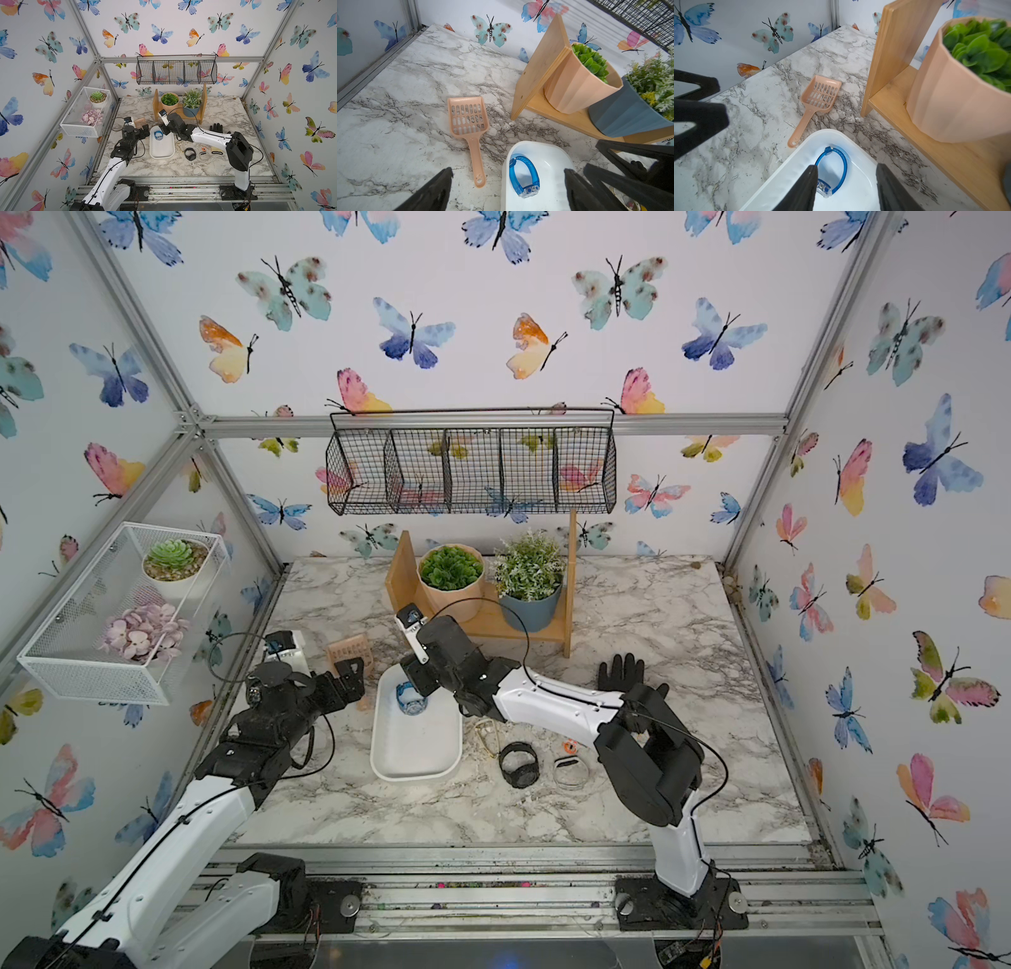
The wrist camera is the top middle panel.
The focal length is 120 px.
<question>Distance, please: fingertips to the peach slotted scoop near (468, 116). A rough figure will do. Reply in plain English.</question>
<answer>The gap is 0.23 m.</answer>
